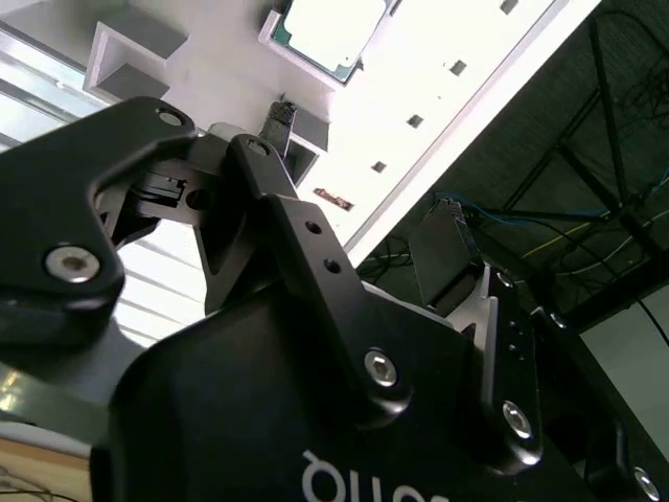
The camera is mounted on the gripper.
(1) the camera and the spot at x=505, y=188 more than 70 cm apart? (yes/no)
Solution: Yes
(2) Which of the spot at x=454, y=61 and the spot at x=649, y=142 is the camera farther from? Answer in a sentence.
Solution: Between the spot at x=454, y=61 and the spot at x=649, y=142, the greater distance from the camera belongs to the spot at x=649, y=142.
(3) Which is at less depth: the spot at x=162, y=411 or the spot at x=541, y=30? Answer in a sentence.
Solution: The nearer to the camera, of the spot at x=162, y=411 and the spot at x=541, y=30, is the spot at x=162, y=411.
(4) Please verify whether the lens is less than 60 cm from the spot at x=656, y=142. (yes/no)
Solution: No
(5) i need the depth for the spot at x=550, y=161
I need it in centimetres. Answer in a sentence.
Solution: The distance between the lens and the spot at x=550, y=161 is 117.8 cm.
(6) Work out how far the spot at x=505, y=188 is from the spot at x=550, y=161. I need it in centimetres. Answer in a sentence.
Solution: In the real scene, the spot at x=505, y=188 and the spot at x=550, y=161 are separated by 14.0 cm, point to point.
